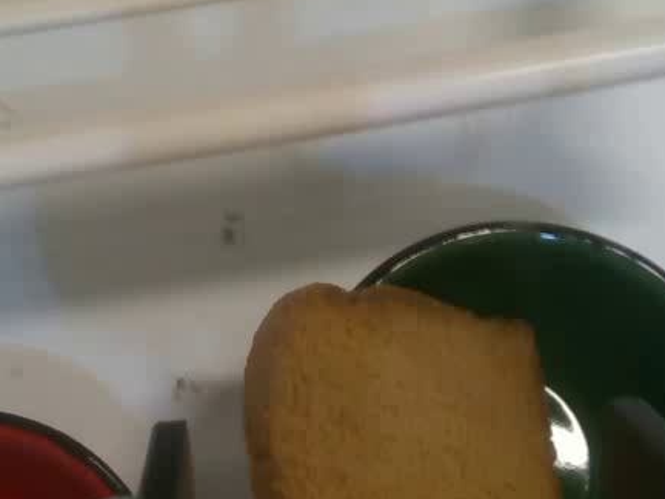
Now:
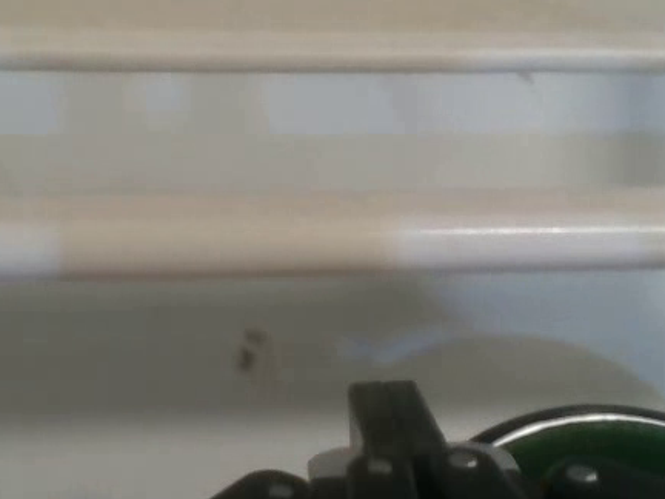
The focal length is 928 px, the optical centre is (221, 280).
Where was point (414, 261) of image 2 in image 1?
[277, 130]
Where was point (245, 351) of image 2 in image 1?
[226, 230]
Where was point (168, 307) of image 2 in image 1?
[163, 203]
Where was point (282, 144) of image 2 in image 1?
[241, 58]
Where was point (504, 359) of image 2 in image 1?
[435, 206]
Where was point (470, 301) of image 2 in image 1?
[404, 163]
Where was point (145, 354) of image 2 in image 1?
[149, 242]
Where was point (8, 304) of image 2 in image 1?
[40, 218]
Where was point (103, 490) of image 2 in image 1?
[130, 346]
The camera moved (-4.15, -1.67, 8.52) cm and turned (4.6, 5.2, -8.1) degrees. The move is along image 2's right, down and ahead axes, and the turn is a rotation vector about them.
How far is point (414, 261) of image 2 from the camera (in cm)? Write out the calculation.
Same point in image 1: (277, 130)
Lens distortion: small
Without the rotation = (277, 130) rotated by (-4.6, -5.2, 8.1) degrees = (208, 209)
Disparity in x = 208 - 414 = -206 px
Pixels from centre = 208 - 221 = -13 px
Depth = (focal length × move right - pixels from centre × move ahead) / disparity = (928 × (-4.15) - (-13) × 8.52) / (-206) = (-3851.2 - (-110.76)) / (-206) = -3740.44 / (-206) = 18.2 cm
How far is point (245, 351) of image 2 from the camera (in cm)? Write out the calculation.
Same point in image 1: (226, 230)
Lens distortion: small
Without the rotation = (226, 230) rotated by (-4.6, -5.2, 8.1) degrees = (144, 300)
Disparity in x = 144 - 245 = -101 px
Pixels from centre = 144 - 221 = -77 px
Depth = (focal length × move right - pixels from centre × move ahead) / disparity = (928 × (-4.15) - (-77) × 8.52) / (-101) = (-3851.2 - (-656.04)) / (-101) = -3195.16 / (-101) = 31.6 cm
